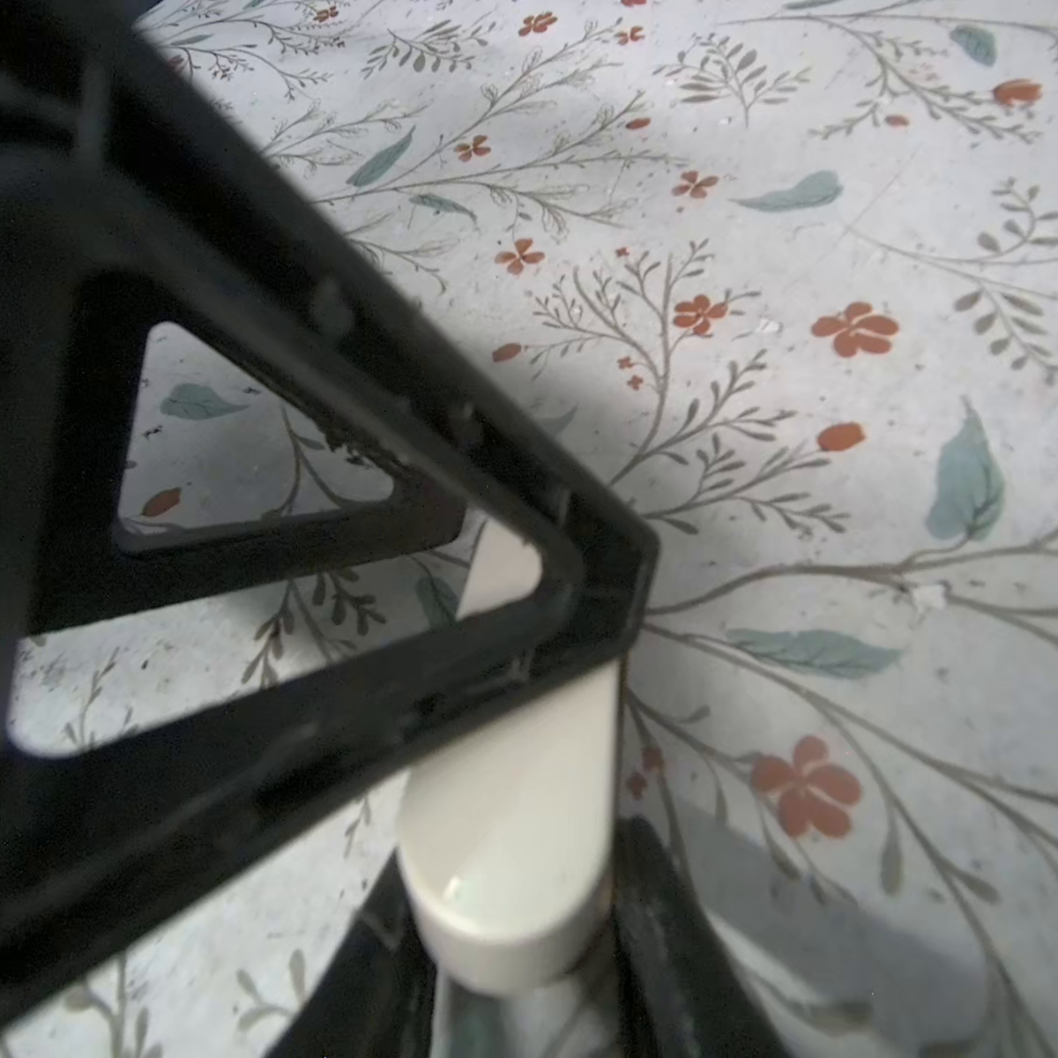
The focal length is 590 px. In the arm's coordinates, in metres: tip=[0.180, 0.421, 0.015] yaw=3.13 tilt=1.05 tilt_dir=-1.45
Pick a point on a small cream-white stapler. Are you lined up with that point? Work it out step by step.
Small cream-white stapler: at (512, 870)
Where the gripper would land if lowered vertically: (523, 853)
Gap right in the picture ≈ 0.007 m
Gap up in the picture ≈ -0.004 m
Picture right, in the arm's axes = (cos(yaw), sin(yaw)) = (cos(3.13), sin(3.13)) = (-1.000, 0.012)
Picture up, in the arm's axes = (-sin(yaw), cos(yaw)) = (-0.012, -1.000)
Move = gap right × picture right + gap up × picture up = 0.007 × (-1.000, 0.012) + (-0.004) × (-0.012, -1.000) = (-0.007, 0.004) m
New position = tip + move = (0.180, 0.421) + (-0.007, 0.004) = (0.173, 0.425) m
Distance to move = √((-0.007)² + 0.004²) = 0.008 m
Lined up (within 0.02 m)? 0.008 < 0.02, so yes
